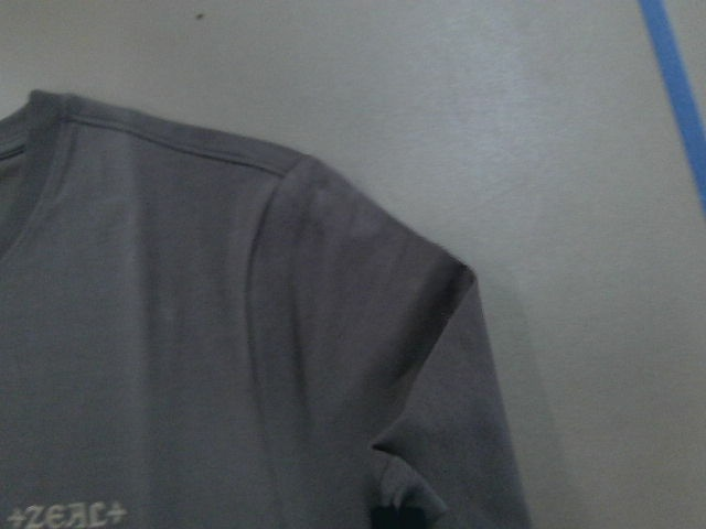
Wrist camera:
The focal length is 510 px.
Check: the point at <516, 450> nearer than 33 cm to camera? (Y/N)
Y
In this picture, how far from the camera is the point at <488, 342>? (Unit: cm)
20.5 cm
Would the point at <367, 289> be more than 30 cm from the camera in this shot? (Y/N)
N
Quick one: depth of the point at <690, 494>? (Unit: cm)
18.4 cm
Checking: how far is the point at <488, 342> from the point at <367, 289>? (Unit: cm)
5.4 cm
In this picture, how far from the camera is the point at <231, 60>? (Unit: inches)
10.2 in
